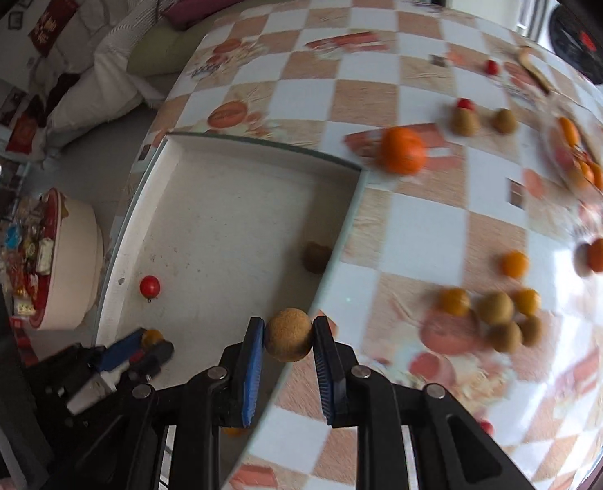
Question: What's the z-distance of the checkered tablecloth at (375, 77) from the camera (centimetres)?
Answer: Roughly 21.8cm from the viewpoint.

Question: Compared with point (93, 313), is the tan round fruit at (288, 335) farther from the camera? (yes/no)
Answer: No.

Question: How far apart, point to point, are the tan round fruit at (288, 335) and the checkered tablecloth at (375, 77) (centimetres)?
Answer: Somewhere around 26.1cm.

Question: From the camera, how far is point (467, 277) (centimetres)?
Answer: Somewhere near 16.3cm.

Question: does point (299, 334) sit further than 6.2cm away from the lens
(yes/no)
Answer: Yes.

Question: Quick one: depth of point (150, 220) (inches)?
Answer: About 9.6in from the camera.

